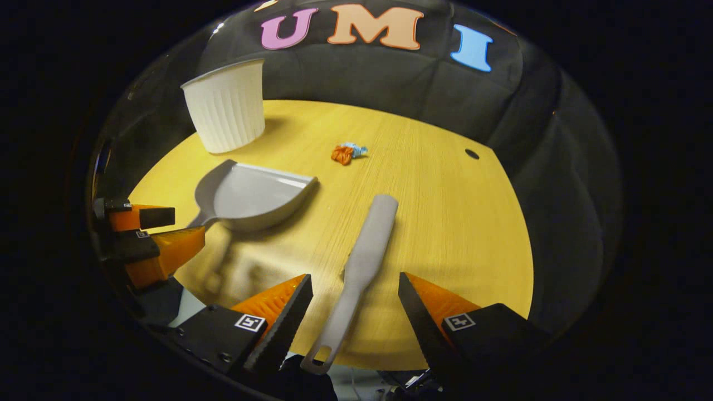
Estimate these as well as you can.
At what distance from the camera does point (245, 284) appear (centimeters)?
17.9
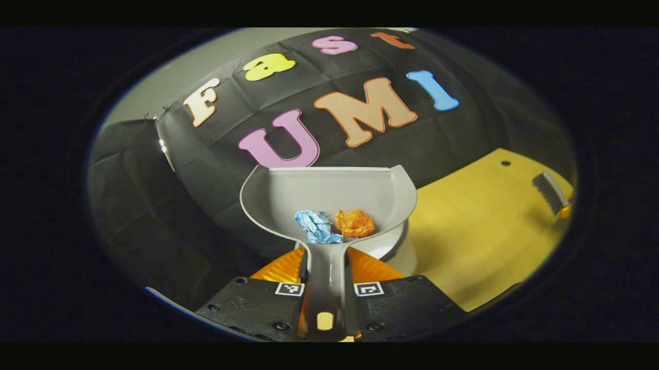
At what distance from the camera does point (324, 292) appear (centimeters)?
8.9
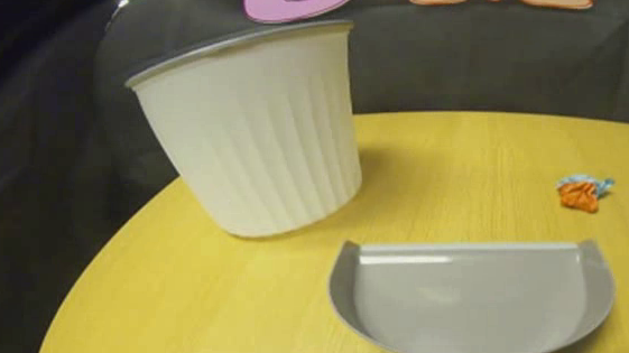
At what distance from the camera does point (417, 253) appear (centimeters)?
25.5
